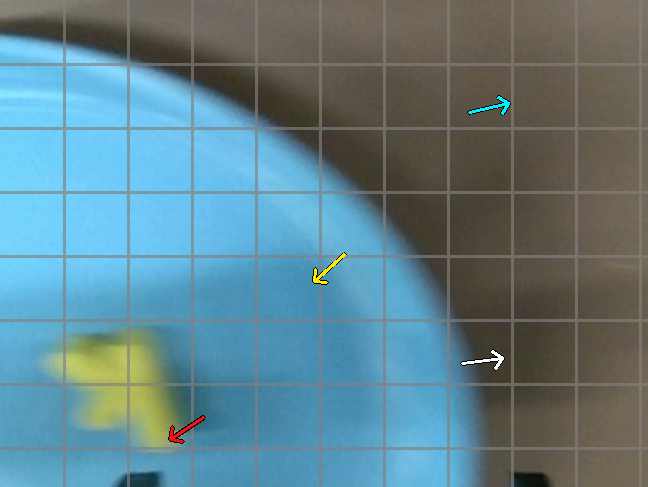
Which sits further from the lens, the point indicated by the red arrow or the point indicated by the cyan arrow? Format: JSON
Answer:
{"result": "point indicated by the red arrow"}
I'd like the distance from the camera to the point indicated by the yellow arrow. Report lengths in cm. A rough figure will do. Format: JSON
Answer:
{"result_cm": 18}
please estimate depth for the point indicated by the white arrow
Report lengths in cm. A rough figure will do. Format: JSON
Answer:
{"result_cm": 20}
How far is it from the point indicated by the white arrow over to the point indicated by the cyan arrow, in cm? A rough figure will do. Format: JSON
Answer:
{"result_cm": 7}
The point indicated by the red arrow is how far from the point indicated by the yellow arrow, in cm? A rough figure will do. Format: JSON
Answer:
{"result_cm": 6}
